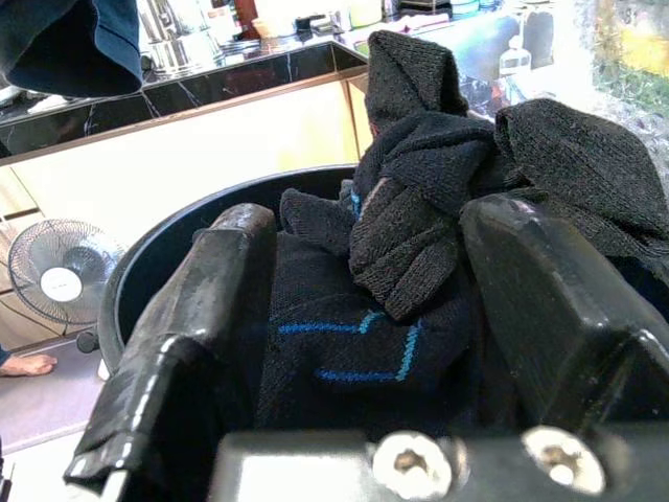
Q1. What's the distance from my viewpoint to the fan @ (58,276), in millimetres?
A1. 935 mm

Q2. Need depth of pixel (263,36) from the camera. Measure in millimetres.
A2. 1043 mm

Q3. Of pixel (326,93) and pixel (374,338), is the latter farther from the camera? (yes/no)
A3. No

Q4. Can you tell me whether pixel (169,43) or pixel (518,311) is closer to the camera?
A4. Pixel (518,311)

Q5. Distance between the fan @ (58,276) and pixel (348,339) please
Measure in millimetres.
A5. 1016 mm

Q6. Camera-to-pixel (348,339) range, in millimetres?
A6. 130 mm

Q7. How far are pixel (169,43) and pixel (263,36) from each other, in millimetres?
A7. 234 mm

